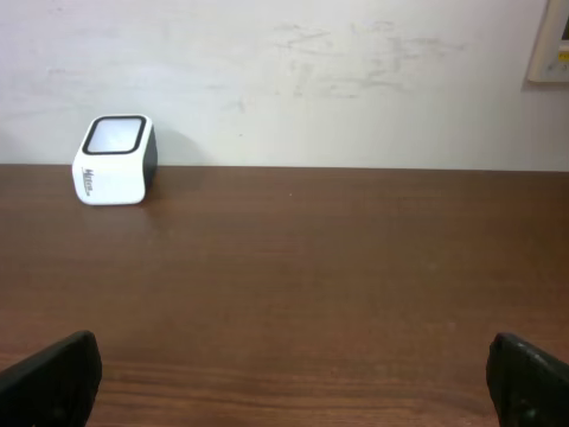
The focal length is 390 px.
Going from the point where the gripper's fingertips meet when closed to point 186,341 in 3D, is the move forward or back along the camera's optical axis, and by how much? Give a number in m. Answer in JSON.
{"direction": "forward", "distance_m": 0.220}

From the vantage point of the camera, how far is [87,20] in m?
0.537

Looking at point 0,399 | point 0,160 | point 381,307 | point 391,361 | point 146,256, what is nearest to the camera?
point 0,399

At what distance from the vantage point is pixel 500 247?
1.417ft

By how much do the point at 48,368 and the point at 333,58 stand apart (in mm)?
550

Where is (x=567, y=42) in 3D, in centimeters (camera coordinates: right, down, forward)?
(39.1, -23.7, 52.0)

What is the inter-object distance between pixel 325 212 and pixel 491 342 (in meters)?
0.246

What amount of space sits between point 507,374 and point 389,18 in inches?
21.24

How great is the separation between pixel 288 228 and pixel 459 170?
0.334 metres

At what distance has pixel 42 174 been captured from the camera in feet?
1.998

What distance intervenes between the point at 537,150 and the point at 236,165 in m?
0.487

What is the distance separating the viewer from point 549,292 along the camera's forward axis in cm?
36.6

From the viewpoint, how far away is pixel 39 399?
0.074 m

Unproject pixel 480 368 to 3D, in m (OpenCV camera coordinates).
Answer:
(0.149, 0.118, 0.289)

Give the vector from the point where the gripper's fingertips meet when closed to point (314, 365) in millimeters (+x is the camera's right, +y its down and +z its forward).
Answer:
(22, 81, 197)

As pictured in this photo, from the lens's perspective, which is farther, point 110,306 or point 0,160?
point 0,160

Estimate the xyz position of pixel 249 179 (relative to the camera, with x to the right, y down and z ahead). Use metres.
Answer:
(-0.053, -0.052, 0.591)

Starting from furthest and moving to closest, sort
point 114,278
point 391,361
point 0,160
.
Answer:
point 0,160
point 114,278
point 391,361

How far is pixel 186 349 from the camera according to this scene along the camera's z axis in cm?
30.7

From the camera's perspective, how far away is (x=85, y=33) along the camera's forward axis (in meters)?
0.546

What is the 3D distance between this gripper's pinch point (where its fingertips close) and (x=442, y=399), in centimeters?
22.6

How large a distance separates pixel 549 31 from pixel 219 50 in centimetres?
45.7

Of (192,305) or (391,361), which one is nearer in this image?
(391,361)

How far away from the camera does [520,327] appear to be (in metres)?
0.326

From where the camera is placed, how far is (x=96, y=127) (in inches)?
21.31

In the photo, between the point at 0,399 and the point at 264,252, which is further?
the point at 264,252

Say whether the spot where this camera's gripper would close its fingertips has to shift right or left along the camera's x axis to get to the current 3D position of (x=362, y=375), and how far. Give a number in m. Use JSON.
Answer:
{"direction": "right", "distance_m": 0.057}
